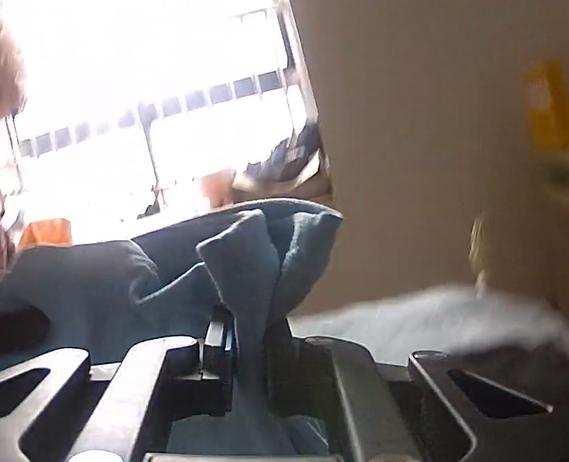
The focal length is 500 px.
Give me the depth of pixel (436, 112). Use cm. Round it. From the viewpoint of this photo, pixel (436, 112) is 166 cm away.
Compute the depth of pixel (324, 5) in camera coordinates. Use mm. The camera sees pixel (324, 5) at a depth of 1613 mm.
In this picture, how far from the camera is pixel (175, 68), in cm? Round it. From the viewpoint of this photo, pixel (175, 68) is 237 cm away.
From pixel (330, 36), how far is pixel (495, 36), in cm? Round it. The Euclidean distance from pixel (330, 36) to pixel (495, 36) measures 59 cm.
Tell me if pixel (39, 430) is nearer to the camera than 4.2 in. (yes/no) Yes.
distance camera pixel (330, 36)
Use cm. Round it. Relative to the camera, pixel (330, 36) sits at a depth of 164 cm.
